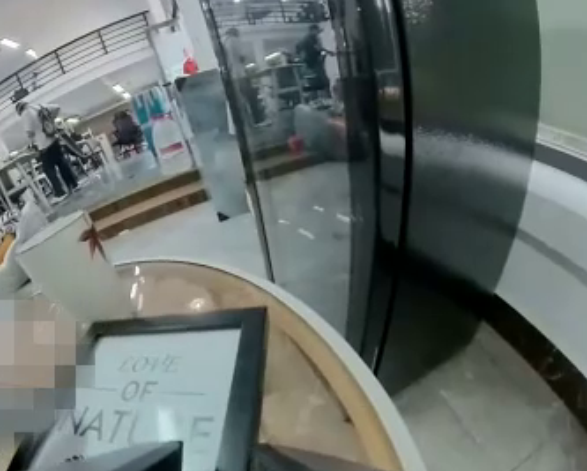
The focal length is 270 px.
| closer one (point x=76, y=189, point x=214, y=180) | point x=214, y=180 |
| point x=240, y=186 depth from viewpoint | 155 centimetres |
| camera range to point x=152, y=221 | 191 centimetres |
